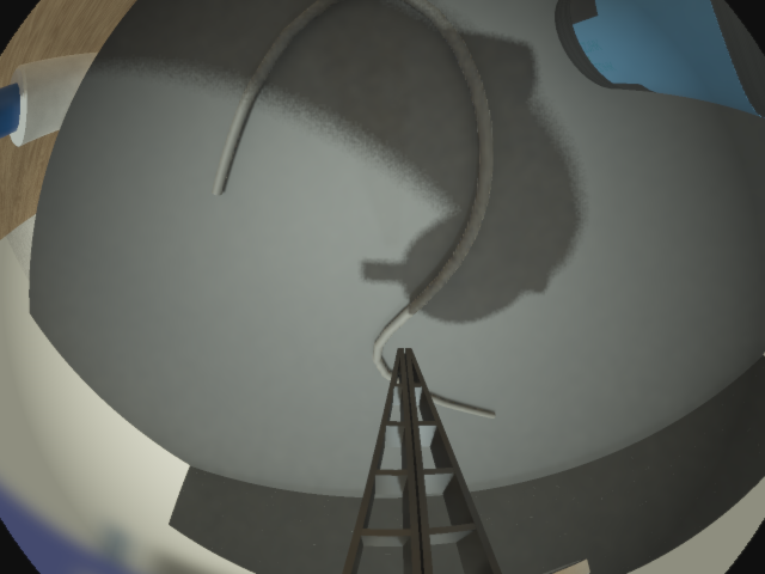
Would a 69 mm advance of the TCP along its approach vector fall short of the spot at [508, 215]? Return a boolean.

false

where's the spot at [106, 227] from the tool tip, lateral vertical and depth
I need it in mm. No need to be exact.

239 mm left, 65 mm up, 48 mm forward

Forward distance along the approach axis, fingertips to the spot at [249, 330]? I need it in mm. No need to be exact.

51 mm

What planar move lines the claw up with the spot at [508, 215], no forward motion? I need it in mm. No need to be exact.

52 mm right, 62 mm up

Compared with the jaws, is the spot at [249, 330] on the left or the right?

left

